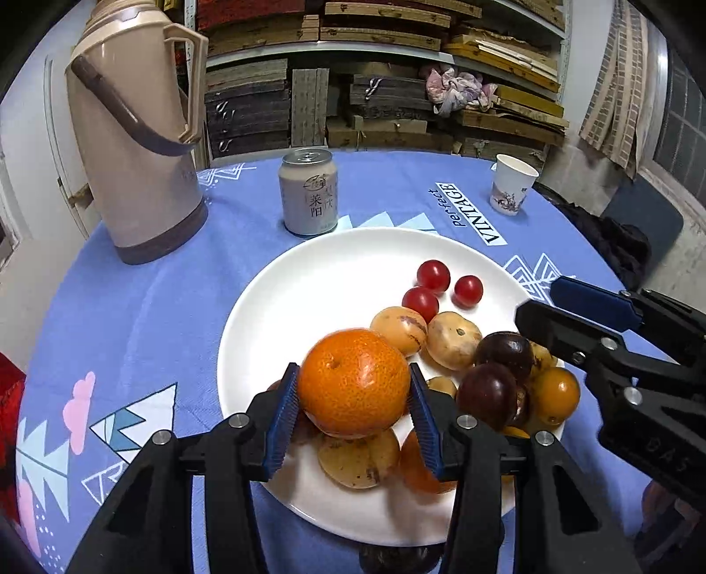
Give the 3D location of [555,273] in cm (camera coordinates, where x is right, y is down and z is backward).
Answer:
(26.5, -3.5, -28.4)

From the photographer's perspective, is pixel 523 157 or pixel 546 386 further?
pixel 523 157

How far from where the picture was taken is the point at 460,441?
6.9 centimetres

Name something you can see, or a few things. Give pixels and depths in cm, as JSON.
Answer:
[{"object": "white plate", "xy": [326, 282], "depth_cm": 23.6}]

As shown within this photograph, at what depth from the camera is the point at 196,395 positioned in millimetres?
174

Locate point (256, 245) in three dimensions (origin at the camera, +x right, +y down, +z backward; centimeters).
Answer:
(-11.1, -6.3, -29.1)

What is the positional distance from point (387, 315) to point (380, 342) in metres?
0.074

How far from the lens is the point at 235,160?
1.067m

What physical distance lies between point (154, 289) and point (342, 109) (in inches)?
55.32

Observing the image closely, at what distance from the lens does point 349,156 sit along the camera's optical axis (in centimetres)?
47.4

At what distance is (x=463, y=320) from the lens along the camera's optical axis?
18.4 cm

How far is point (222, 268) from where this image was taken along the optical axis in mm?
266

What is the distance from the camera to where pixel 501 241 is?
0.318 meters

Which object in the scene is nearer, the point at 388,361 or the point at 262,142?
the point at 388,361

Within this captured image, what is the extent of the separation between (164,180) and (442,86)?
4.052ft

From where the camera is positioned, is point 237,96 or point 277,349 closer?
point 277,349

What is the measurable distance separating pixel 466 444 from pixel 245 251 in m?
0.284

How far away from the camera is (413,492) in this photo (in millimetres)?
132
